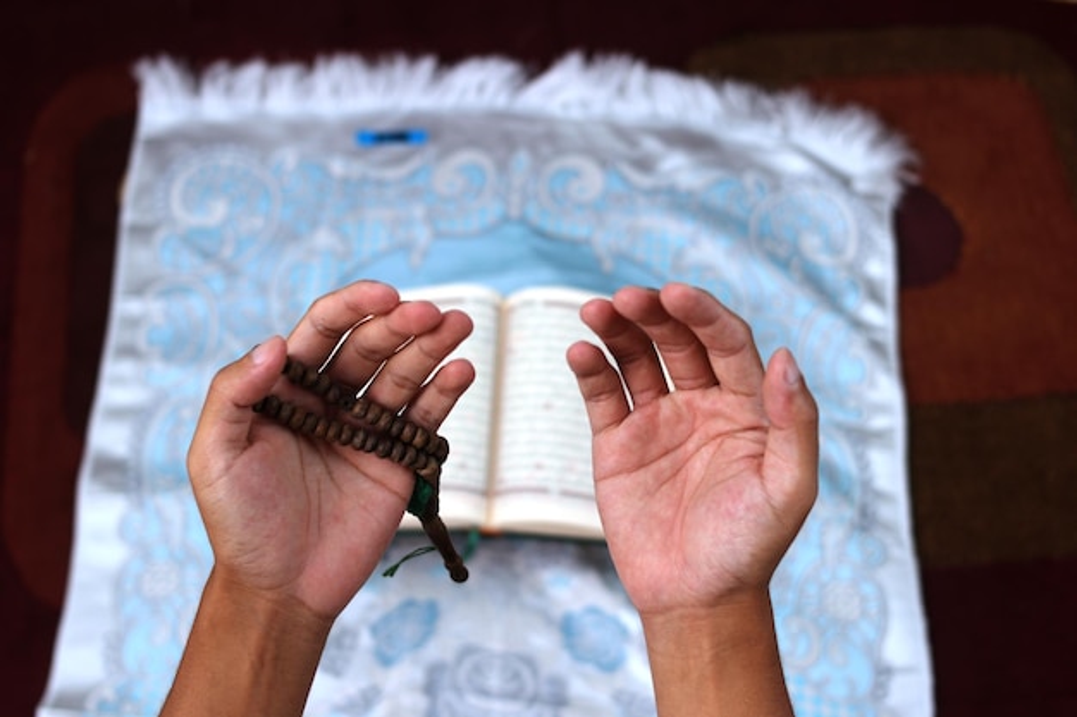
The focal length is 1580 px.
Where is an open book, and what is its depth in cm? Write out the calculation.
Location: (518, 416)
Edge pixels: (511, 294), (523, 532)
Span in pixels = √((523 - 511)² + (532 - 294)²) = 238 px
Actual span ≈ 17.4 cm
Depth = focal length · actual span / span in pixels = 1580 · 17.4 / 238 = 115.5 cm
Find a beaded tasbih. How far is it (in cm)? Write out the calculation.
Location: (375, 442)
Edge pixels: (284, 367), (467, 569)
Span in pixels = √((467 - 284)² + (569 - 367)²) = 273 px
Actual span ≈ 15.5 cm
Depth = focal length · actual span / span in pixels = 1580 · 15.5 / 273 = 89.7 cm
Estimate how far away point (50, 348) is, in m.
1.363
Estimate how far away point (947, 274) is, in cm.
137.5
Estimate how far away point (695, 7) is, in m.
1.497
